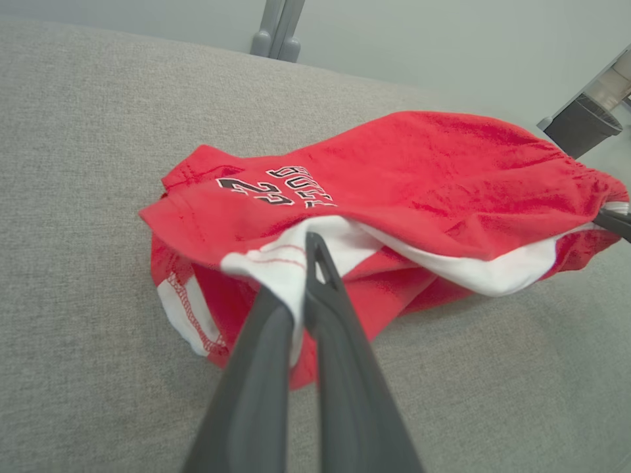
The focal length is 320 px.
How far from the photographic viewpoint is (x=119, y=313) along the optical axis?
15.5 cm

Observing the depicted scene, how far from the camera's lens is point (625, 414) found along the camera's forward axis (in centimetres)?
29.3

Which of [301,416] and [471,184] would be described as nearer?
[301,416]

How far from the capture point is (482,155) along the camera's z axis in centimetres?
25.0

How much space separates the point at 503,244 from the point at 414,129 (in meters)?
0.11

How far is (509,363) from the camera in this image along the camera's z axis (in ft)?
0.81

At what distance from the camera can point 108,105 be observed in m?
0.22

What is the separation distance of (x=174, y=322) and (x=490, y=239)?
187 millimetres

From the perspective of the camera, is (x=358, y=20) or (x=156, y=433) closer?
(x=156, y=433)

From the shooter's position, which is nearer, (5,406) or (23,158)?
(5,406)

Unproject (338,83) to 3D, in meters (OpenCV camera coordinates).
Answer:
(0.027, -0.187, 0.387)

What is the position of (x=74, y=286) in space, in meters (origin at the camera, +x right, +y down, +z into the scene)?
(-0.122, 0.026, 0.152)

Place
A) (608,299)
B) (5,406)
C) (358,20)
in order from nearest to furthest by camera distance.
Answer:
(5,406)
(608,299)
(358,20)

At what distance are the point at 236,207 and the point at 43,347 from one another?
0.11 m

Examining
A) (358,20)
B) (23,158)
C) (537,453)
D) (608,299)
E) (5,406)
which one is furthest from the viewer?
(358,20)

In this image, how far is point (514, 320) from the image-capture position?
0.27 meters

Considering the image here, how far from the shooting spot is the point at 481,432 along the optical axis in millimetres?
213

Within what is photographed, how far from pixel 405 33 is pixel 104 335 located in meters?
0.88

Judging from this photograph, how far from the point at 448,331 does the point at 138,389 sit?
0.652 feet

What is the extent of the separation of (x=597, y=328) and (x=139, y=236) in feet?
1.34

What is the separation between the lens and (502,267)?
0.19 metres

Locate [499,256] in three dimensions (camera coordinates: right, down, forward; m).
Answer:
(0.107, 0.012, 0.196)

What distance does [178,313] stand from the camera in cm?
16.1
